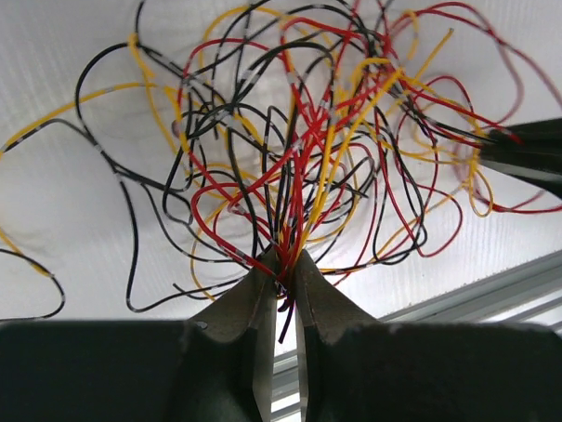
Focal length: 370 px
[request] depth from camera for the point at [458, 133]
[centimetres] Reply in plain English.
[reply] I'd estimate 19.6 centimeters.
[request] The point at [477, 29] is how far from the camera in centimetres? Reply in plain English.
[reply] Somewhere near 18.0 centimeters.
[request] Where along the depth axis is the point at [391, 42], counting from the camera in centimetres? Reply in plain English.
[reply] 17.2 centimeters.
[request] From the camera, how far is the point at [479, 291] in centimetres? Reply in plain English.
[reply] Roughly 26.3 centimeters.
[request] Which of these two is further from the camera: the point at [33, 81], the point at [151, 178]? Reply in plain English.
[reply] The point at [151, 178] is deeper.
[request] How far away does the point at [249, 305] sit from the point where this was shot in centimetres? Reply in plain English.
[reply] It's roughly 8.5 centimeters from the lens.
